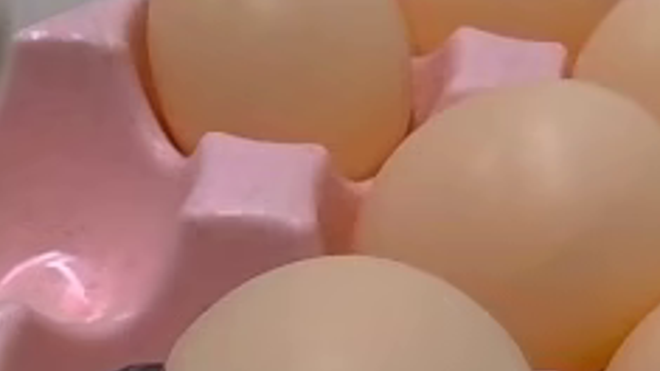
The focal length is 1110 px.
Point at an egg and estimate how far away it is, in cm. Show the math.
Position in the image: (273, 21)
Edges: (151, 6), (409, 48)
Span in pixels = sqrt((409 - 151)**2 + (48 - 6)**2) = 261 px
Physical span ~ 4.0 cm
Depth = focal length * physical span / span in pixels = 1110 * 4.0 / 261 = 17.0 cm
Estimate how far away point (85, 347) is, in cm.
13.6
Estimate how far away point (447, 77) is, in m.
0.172
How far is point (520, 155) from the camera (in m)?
0.137
